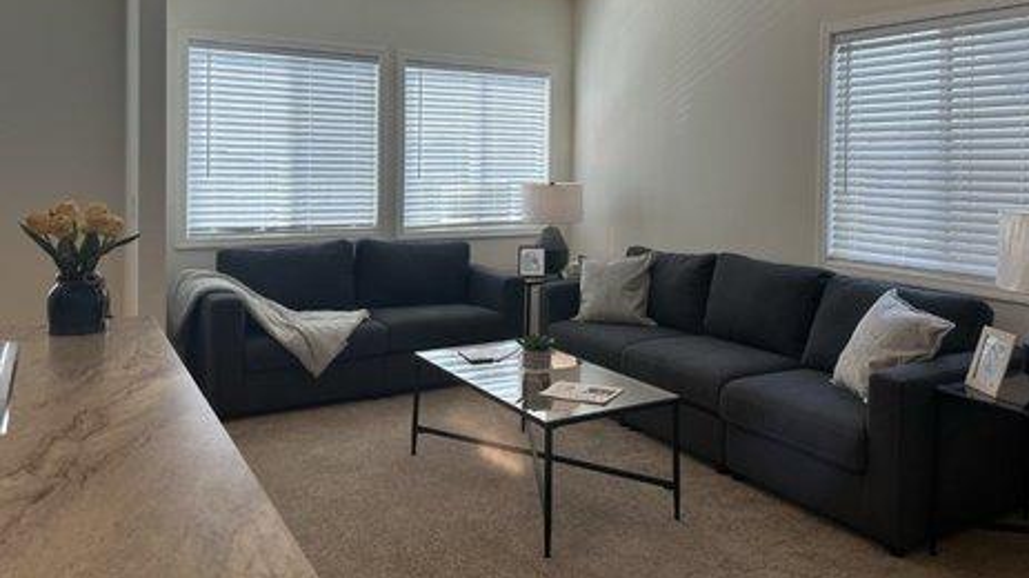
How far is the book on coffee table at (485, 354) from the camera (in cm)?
388.6
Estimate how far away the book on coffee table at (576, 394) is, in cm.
329.3
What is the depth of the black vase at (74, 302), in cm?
248.5
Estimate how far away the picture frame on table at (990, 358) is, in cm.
297.7
